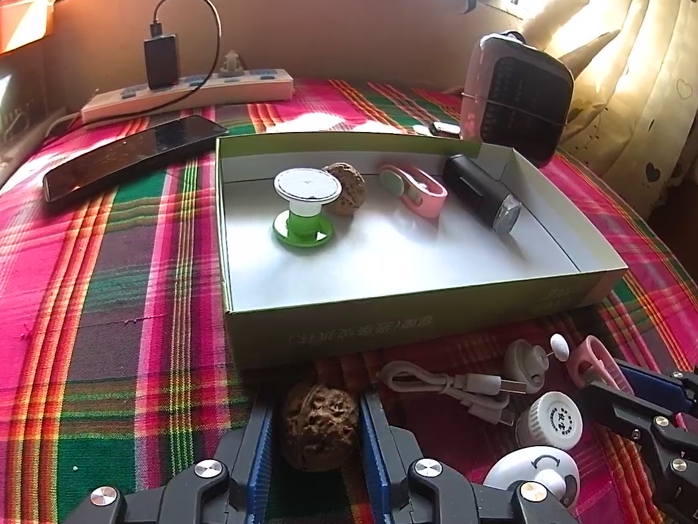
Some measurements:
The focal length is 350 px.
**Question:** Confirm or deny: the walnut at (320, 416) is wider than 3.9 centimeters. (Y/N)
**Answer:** N

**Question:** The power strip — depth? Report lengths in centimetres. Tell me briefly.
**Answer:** Close to 33.8 centimeters.

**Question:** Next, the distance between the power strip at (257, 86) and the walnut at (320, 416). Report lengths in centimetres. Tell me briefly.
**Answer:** Roughly 37.7 centimeters in a straight line.

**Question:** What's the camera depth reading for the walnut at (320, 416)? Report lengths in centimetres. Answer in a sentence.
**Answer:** The camera is 10.4 centimeters from the walnut at (320, 416).

